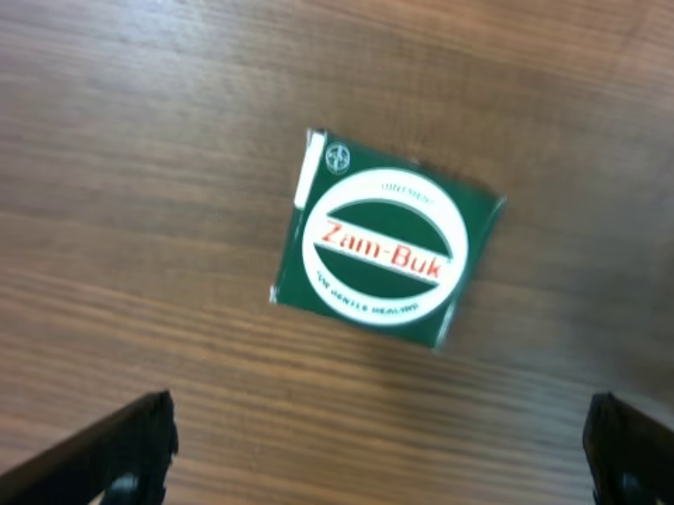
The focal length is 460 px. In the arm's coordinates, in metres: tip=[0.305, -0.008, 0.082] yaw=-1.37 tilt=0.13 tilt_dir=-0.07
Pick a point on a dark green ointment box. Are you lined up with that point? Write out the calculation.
Dark green ointment box: pixel (392, 223)
Going straight down, the gripper lands at: (374, 285)
Offset right in the image ~ 0.006 m
Offset up in the image ~ 0.023 m
Image right, in the arm's axes = (cos(yaw), sin(yaw)) = (cos(-1.37), sin(-1.37)) = (0.199, -0.980)
Image up, in the arm's axes = (-sin(yaw), cos(yaw)) = (0.980, 0.199)
Move = offset right * image right + offset up * image up = 0.006 * (0.199, -0.980) + 0.023 * (0.980, 0.199) = (0.024, -0.001) m
Target = tip + move = (0.305, -0.008) + (0.024, -0.001) = (0.329, -0.009) m
Distance to move = sqrt(0.024**2 + (-0.001)**2) = 0.024 m
Lined up (within 0.02 m)? 0.024 >= 0.02, so no
